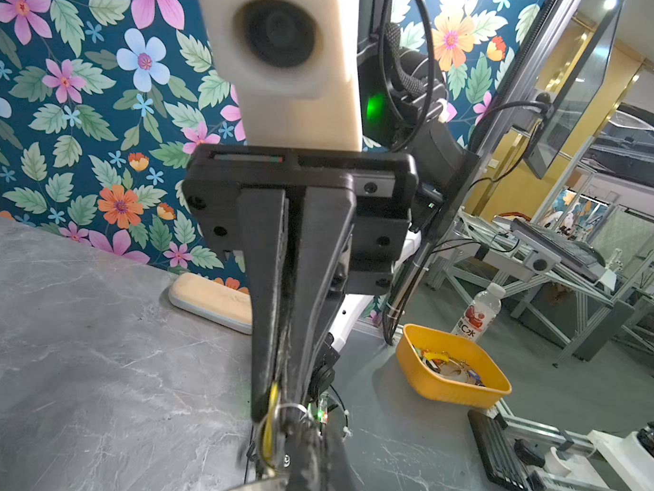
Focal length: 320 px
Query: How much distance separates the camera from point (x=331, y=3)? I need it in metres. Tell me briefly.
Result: About 0.084 metres from the camera.
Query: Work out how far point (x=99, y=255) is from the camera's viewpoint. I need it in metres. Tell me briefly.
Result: Maybe 0.608 metres.
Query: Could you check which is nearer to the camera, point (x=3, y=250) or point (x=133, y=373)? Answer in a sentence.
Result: Point (x=133, y=373) is the nearer one.
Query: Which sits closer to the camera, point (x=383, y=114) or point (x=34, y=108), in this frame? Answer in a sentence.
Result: Point (x=383, y=114) is the nearer one.
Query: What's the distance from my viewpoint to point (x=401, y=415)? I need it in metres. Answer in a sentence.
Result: I'd say 0.570 metres.
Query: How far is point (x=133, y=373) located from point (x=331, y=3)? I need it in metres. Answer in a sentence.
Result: That's roughly 0.495 metres.
